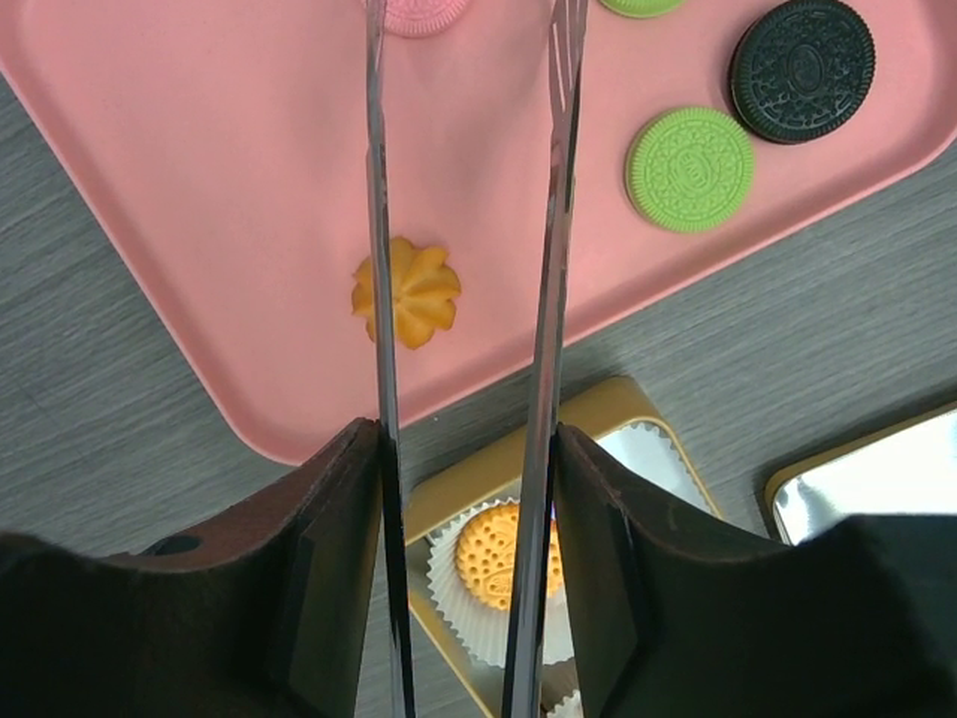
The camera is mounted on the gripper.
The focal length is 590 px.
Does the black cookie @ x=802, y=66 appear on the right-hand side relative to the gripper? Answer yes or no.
yes
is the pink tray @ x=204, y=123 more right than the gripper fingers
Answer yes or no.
no
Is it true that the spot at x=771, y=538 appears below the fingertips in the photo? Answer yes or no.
yes
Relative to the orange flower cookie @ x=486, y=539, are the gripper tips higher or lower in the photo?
higher
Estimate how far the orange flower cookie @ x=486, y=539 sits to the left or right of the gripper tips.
6mm to the right
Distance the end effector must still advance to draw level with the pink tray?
approx. 132mm
